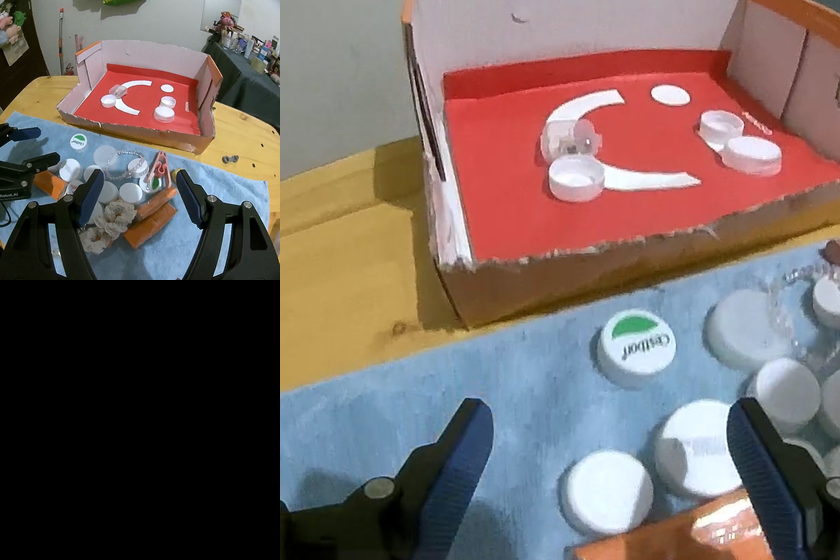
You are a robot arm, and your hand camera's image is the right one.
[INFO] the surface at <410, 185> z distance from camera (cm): 27
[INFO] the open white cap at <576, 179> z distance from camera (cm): 23
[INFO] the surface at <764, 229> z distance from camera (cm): 20
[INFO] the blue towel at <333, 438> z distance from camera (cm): 16
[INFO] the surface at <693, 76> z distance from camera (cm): 34
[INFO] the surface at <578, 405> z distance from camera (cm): 17
